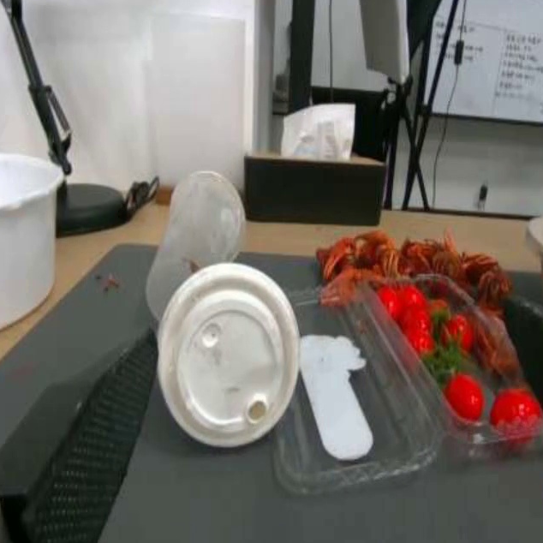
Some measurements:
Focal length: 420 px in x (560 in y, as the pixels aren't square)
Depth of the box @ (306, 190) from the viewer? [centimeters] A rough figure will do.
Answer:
The depth is 67 cm.
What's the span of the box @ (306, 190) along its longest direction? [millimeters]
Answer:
My estimate is 223 mm.
